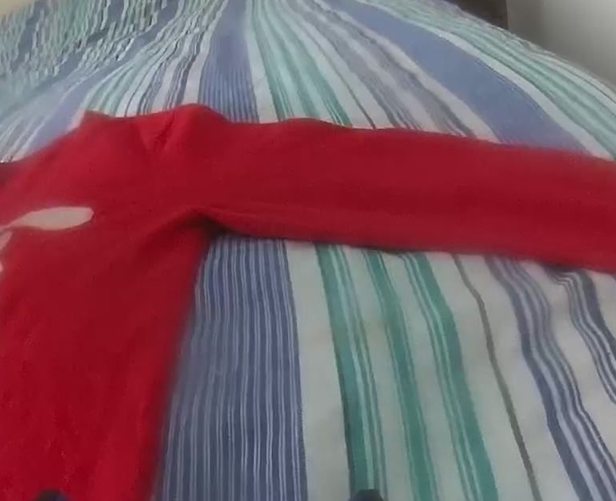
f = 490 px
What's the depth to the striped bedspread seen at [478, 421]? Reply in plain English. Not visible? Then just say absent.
From the viewpoint of this photo, the striped bedspread seen at [478, 421] is 6.2 in away.
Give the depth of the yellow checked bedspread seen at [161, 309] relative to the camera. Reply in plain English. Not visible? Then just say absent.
absent
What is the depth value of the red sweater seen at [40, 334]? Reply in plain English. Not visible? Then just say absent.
Relative to the camera, the red sweater seen at [40, 334] sits at a depth of 8.3 in.
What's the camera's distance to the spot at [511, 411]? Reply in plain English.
The distance between the lens and the spot at [511, 411] is 6.2 in.
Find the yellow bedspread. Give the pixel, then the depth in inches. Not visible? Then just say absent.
absent
